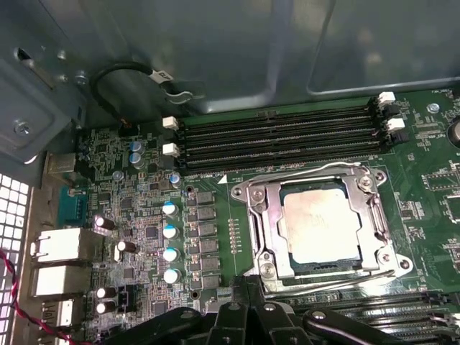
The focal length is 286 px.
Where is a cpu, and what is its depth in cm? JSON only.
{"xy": [321, 224], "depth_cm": 17.4}
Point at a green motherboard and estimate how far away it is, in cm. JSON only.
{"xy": [431, 180], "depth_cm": 18.7}
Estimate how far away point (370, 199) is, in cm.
18.0
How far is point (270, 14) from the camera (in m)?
0.14
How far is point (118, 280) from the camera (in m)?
0.18
